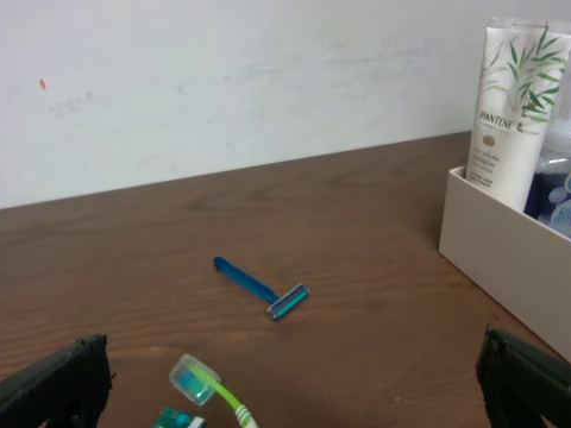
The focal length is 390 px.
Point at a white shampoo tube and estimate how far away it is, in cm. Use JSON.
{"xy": [527, 46], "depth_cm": 26.2}
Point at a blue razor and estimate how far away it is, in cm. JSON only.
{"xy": [281, 307], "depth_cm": 33.4}
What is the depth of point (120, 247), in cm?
45.4
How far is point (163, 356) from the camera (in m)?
0.313
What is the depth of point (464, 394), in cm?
25.8
